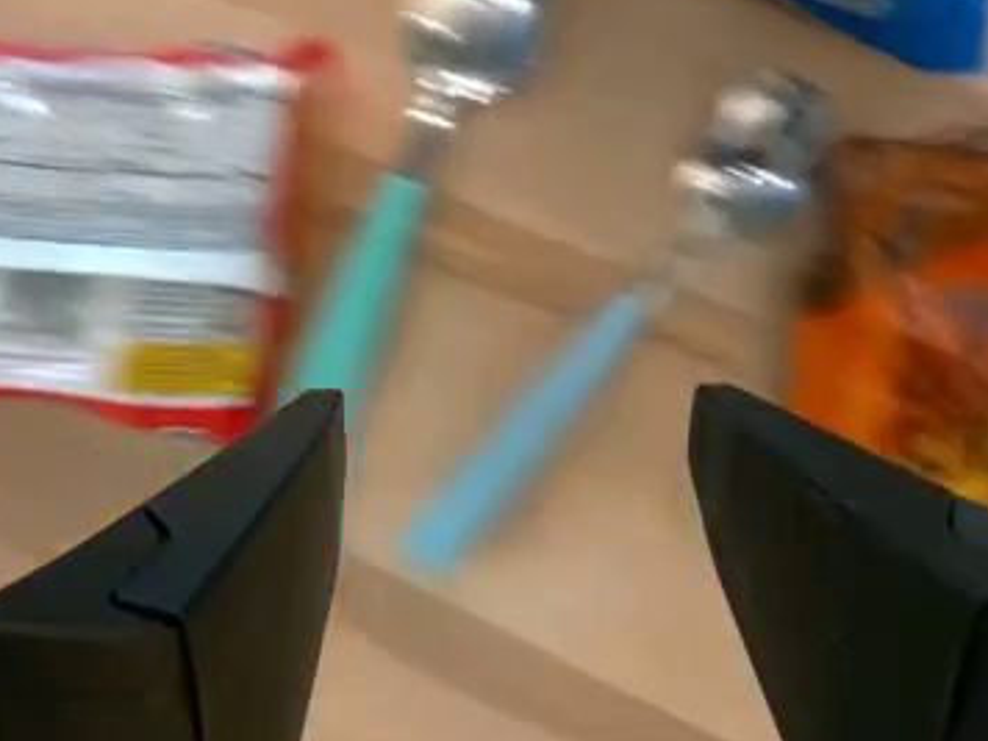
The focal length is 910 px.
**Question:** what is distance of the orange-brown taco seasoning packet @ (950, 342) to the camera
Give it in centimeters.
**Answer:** ~20 centimeters

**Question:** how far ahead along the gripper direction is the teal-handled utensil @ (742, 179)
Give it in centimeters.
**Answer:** ~13 centimeters

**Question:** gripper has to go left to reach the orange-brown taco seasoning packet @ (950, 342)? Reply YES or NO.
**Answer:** NO

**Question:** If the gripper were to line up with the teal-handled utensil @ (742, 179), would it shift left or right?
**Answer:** right

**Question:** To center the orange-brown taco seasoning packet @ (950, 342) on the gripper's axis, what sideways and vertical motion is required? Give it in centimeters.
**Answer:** right: 10 centimeters, down: 3 centimeters

